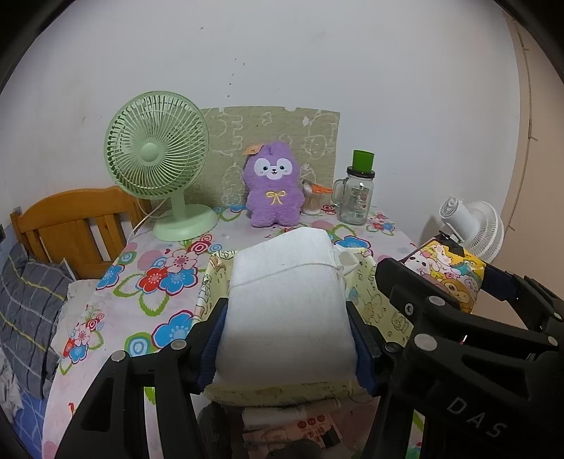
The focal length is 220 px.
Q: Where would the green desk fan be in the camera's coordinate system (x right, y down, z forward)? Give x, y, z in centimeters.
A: (-21.8, -18.5, 29.4)
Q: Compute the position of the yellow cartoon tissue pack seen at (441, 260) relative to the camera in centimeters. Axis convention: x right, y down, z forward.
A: (9.5, 0.8, 10.6)
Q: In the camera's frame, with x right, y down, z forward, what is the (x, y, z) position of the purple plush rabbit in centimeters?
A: (-3.0, -16.8, 48.6)
